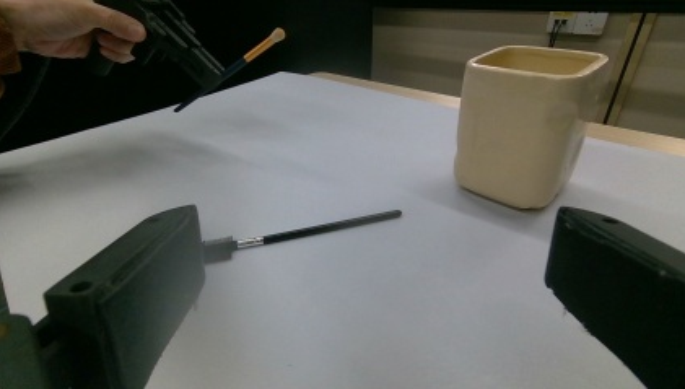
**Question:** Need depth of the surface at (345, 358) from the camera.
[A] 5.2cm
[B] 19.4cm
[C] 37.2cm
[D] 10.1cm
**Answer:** [B] 19.4cm

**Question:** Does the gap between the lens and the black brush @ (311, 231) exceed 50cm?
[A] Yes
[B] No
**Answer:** [B] No

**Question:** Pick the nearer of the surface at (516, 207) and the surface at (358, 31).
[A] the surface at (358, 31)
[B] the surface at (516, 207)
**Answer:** [B] the surface at (516, 207)

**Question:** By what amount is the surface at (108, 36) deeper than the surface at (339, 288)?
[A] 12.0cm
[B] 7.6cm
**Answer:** [A] 12.0cm

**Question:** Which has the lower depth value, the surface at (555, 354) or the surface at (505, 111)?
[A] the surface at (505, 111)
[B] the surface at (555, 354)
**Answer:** [B] the surface at (555, 354)

